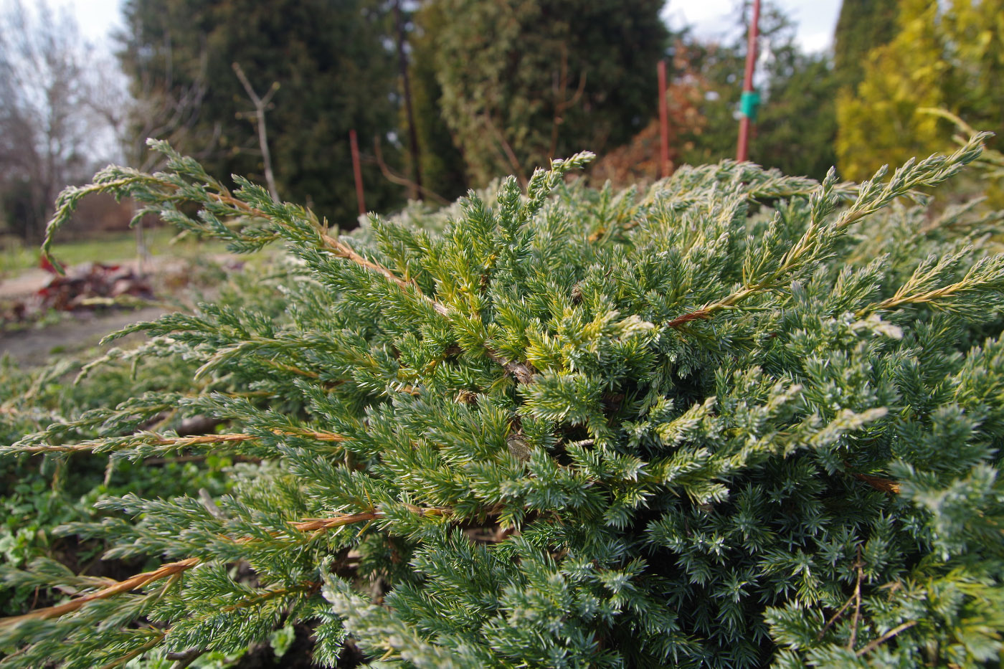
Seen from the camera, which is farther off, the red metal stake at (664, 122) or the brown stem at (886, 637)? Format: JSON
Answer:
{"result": "red metal stake"}
